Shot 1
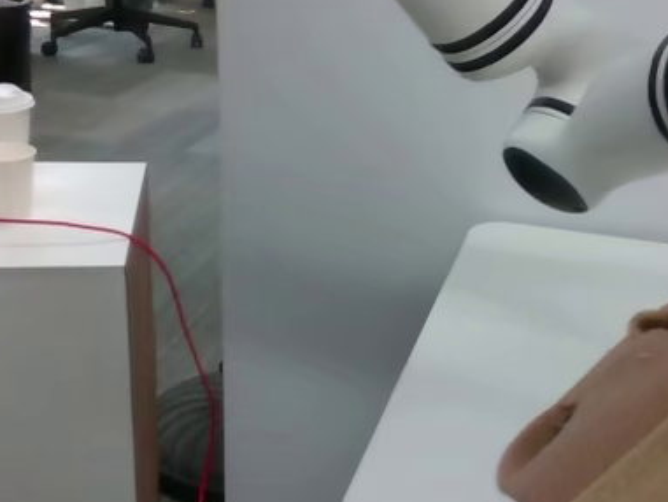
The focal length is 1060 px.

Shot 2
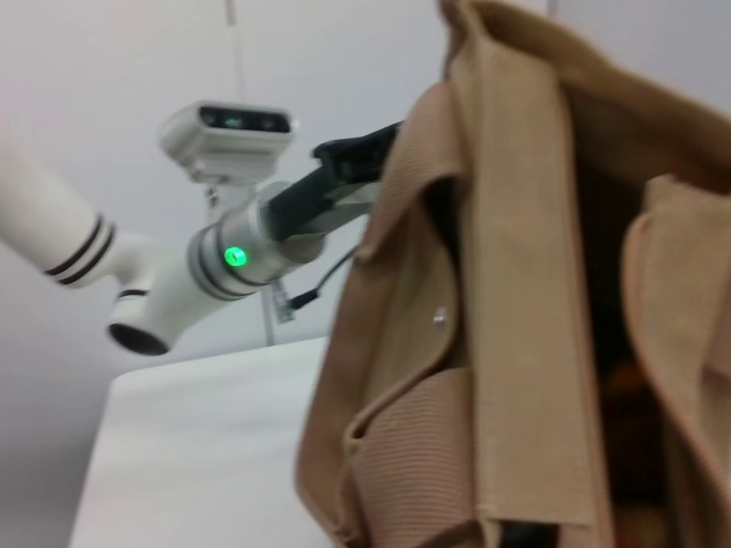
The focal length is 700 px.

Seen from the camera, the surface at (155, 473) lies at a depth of 65.3 centimeters.
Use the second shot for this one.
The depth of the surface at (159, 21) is 75.5 centimeters.
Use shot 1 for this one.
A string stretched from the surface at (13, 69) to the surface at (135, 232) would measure 253.2 centimeters.
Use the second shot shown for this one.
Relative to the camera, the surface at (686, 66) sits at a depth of 71.8 centimeters.
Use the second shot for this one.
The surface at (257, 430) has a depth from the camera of 70.2 centimeters.
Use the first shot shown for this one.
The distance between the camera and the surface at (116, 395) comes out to 141.7 centimeters.
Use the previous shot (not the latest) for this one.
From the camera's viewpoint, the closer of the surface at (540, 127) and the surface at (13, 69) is the surface at (540, 127).
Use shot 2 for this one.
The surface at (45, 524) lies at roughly 88.8 centimeters from the camera.
